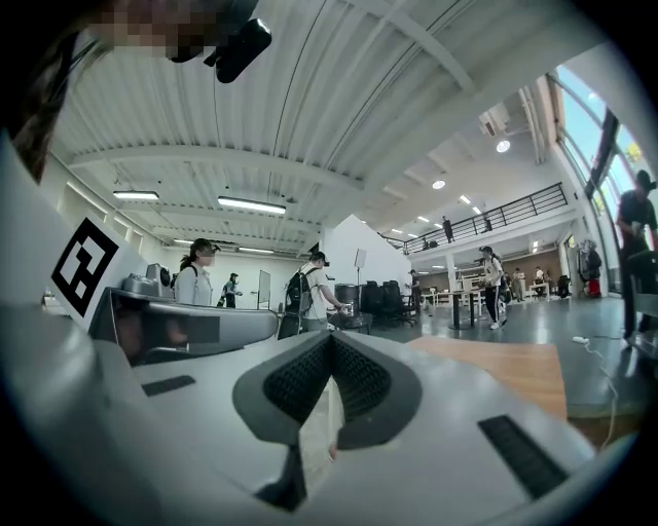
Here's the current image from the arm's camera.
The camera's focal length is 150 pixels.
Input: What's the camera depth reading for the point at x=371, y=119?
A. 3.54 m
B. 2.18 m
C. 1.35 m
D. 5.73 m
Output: C
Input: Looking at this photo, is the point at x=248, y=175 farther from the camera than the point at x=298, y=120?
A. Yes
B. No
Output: A
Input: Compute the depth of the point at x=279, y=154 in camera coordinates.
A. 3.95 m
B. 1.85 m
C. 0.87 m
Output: B
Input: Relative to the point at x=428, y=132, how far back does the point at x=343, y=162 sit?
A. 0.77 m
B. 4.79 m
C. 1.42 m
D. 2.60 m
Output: A
